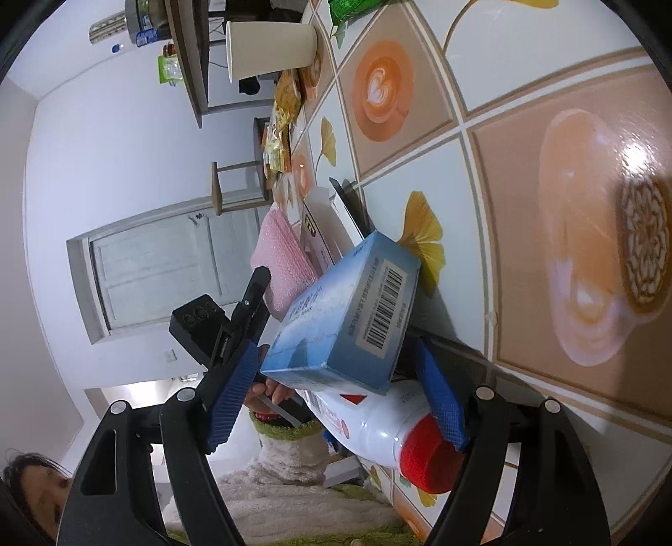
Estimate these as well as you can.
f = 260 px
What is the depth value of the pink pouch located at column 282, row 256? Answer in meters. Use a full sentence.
Relative to the camera, the pink pouch located at column 282, row 256 sits at a depth of 0.229 m.
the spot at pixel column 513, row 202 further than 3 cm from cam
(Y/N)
Y
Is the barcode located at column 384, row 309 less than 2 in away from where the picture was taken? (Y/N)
N
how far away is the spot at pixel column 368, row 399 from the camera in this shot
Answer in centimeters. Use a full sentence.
The spot at pixel column 368, row 399 appears at a camera distance of 11.5 cm.
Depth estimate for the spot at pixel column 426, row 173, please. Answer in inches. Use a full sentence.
Seen from the camera, the spot at pixel column 426, row 173 lies at a depth of 4.2 in.
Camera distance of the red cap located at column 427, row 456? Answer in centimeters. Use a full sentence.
The camera sees the red cap located at column 427, row 456 at a depth of 7.5 cm.
